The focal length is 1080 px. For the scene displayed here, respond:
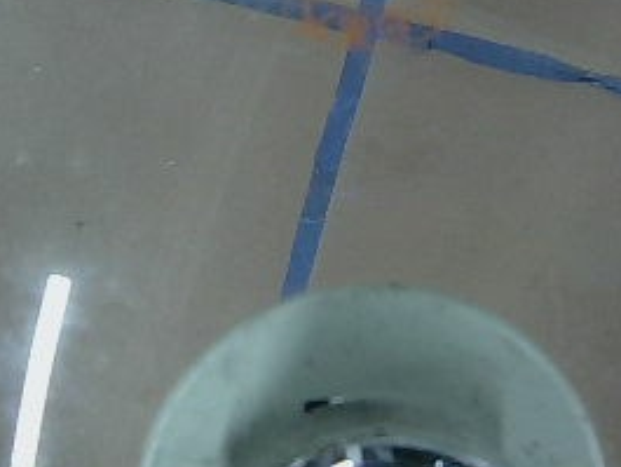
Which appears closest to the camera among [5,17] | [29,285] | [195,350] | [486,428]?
[486,428]

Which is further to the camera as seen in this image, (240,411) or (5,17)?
(5,17)

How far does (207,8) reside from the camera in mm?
416

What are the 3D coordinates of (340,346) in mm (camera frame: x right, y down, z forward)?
(4, 16, 160)

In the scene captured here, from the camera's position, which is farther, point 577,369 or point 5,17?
point 577,369

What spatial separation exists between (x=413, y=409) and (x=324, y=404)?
13mm

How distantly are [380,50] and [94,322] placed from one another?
0.516ft

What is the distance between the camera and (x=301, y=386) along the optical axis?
0.159 m

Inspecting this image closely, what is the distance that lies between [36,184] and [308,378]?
28.1cm

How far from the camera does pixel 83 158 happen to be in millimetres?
421

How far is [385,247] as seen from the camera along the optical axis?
0.454 m

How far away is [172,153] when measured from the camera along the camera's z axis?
1.423ft

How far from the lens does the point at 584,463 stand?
16.6 cm

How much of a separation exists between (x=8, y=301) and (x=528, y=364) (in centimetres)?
30.0

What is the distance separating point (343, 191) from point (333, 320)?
28.6 centimetres

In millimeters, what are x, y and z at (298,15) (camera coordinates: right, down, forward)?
(-5, -86, 421)

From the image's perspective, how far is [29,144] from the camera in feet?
1.350

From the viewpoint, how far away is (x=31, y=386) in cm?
43.2

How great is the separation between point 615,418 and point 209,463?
353mm

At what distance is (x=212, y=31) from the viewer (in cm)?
42.0

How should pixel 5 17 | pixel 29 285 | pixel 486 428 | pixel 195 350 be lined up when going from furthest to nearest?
pixel 195 350
pixel 29 285
pixel 5 17
pixel 486 428

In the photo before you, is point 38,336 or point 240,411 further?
point 38,336

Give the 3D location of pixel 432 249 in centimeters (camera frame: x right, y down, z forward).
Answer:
(5.1, 0.7, 45.4)
